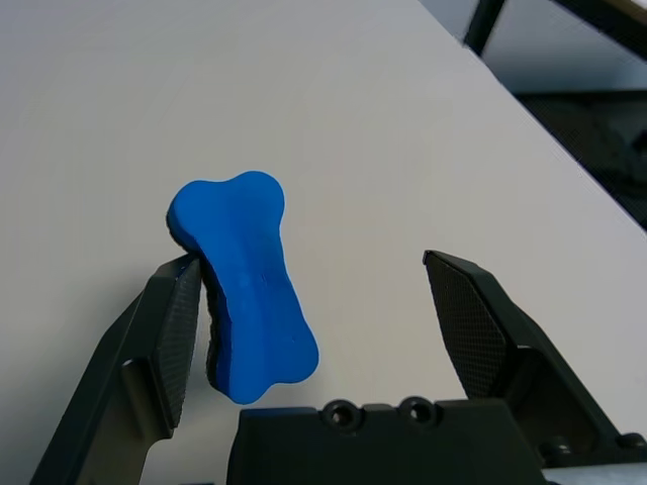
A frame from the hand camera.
1. What's the distance from my viewpoint to point 234,317 (mm)? Number only.
124
2. the depth at point 117,302 (mm)? Number only.
201
3. Distance of point 117,302 relative to point 134,364 (mm)? Number only.
143
